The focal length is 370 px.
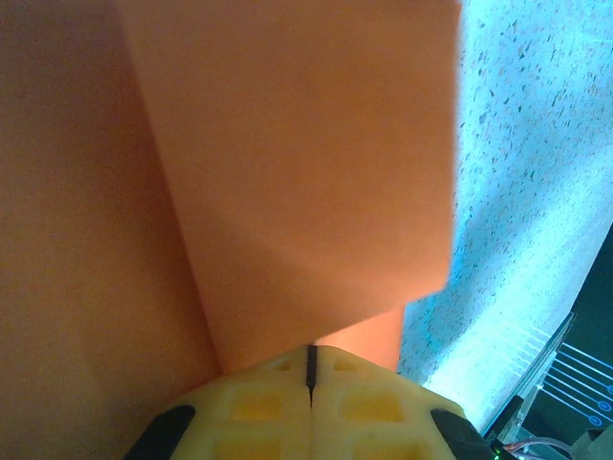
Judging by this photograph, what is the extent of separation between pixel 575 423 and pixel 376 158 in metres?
0.800

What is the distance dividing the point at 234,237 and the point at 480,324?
0.607 ft

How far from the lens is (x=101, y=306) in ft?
0.171

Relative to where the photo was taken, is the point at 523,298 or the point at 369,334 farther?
the point at 523,298

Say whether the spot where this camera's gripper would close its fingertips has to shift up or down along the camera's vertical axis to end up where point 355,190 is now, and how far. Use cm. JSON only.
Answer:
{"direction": "up", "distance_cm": 4.3}

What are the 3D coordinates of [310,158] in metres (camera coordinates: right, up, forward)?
(0.001, 0.013, 0.067)

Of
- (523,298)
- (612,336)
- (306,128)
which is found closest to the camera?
(306,128)

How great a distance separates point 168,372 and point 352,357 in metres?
0.038

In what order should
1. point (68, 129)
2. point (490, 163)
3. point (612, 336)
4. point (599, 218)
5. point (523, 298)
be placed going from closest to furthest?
point (68, 129) < point (490, 163) < point (523, 298) < point (599, 218) < point (612, 336)

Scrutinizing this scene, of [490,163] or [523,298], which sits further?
[523,298]

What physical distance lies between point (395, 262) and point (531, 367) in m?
0.484

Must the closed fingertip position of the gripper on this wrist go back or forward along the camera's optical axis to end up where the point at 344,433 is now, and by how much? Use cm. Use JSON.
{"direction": "back", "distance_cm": 3.7}

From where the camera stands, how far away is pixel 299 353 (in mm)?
84

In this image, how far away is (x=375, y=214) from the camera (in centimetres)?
8.7

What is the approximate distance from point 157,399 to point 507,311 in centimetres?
23.4

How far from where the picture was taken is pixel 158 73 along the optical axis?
47 mm

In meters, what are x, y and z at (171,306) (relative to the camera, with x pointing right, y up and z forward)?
(-0.022, -0.013, 0.061)

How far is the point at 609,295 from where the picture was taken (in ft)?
1.835

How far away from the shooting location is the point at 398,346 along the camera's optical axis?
0.437 ft

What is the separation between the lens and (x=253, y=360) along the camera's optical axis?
0.262 feet

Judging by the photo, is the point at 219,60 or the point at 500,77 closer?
the point at 219,60

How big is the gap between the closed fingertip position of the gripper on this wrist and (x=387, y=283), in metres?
0.031

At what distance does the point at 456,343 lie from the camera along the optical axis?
186 millimetres

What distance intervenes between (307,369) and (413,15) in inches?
2.84

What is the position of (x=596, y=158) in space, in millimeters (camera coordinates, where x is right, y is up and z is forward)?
(195, 48, 248)

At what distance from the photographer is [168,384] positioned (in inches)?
2.64

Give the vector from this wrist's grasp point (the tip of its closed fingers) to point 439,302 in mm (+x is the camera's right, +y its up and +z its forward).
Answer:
(51, 6, 53)
